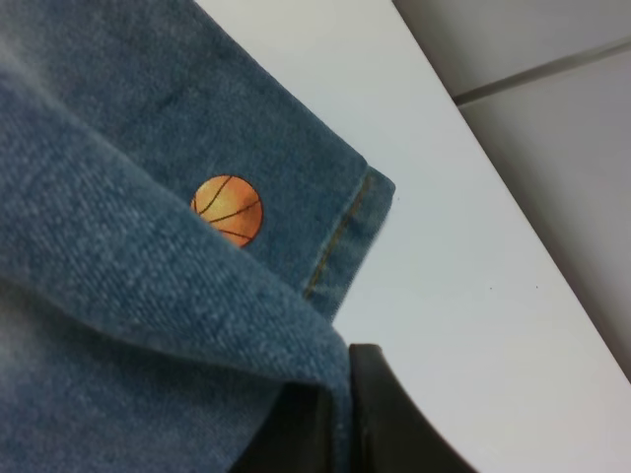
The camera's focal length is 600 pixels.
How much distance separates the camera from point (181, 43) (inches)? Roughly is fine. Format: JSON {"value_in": 9}
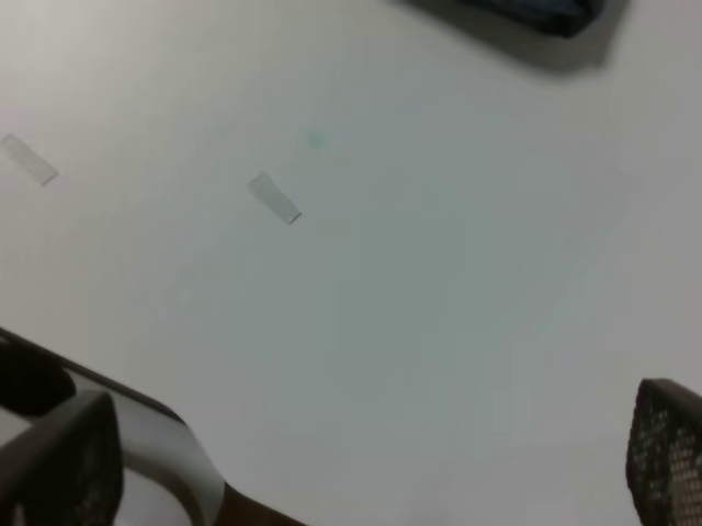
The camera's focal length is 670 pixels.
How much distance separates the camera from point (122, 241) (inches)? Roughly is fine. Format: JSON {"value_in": 13}
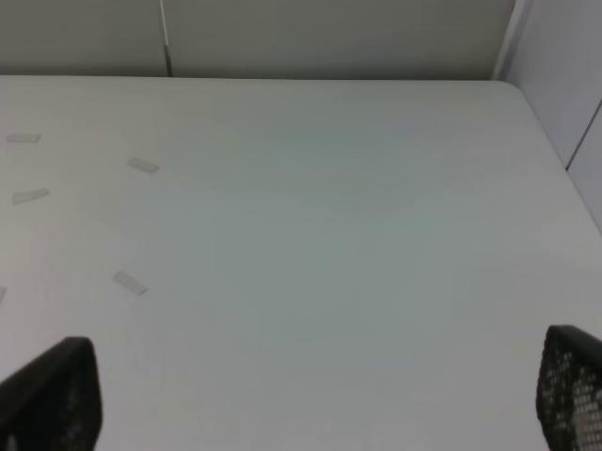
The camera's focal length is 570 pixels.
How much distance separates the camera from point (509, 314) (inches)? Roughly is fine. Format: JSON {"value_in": 18}
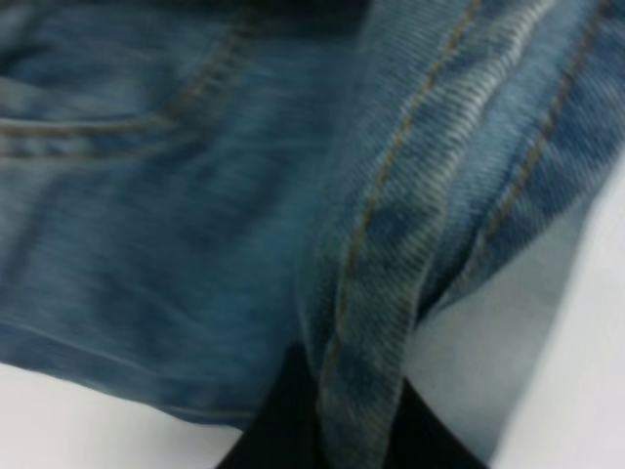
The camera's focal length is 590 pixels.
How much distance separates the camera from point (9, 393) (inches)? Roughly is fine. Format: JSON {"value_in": 8}
